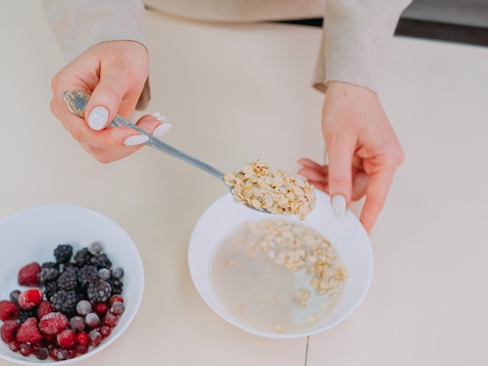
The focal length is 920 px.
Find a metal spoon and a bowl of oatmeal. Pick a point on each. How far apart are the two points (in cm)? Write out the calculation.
Metal spoon: pixel (155, 143), depth ≈ 67.4 cm
Bowl of oatmeal: pixel (280, 268), depth ≈ 74.4 cm
Difference across the image ≈ 13.8 cm
Depth difference = 74.4 - 67.4 = 7.0 cm
Straight-line distance = √(difference across the image² + depth difference²) = √(13.8² + 7.0²) = 15.5 cm
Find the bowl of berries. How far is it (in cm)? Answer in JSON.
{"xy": [50, 285], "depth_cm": 71.9}
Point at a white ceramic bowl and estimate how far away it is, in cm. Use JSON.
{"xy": [38, 247], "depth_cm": 75.3}
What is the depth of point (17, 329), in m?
0.695
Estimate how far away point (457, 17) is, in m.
1.015
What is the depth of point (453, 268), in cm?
76.4
